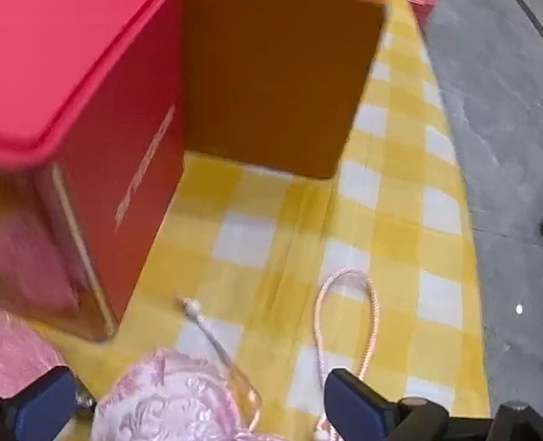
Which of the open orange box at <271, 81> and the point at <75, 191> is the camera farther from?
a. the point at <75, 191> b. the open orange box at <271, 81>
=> b
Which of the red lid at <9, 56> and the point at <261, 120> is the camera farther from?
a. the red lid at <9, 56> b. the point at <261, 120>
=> b
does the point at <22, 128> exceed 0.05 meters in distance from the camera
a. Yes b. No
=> a
